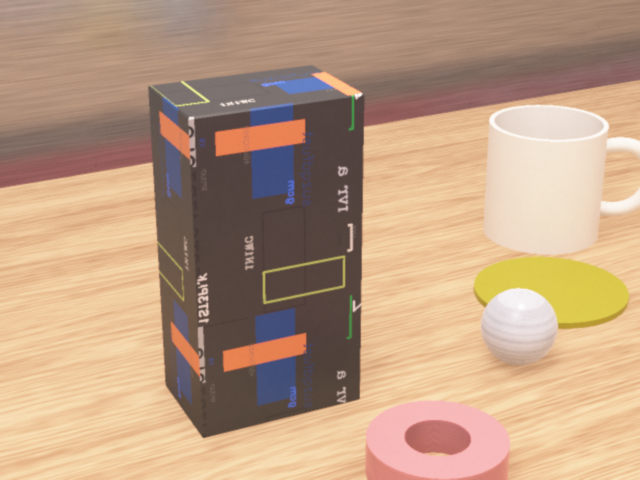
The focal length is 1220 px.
In this image, the depth of the ball seen at 519,326 is roughly 26 in.
The Euclidean distance from the point at 236,197 to the mug seen at 549,178 measures 12 in.
Looking through the camera, the point at 499,275 is about 31 in away.
A straight line from the box seen at 259,243 to the point at 74,412 would be 6 in long.
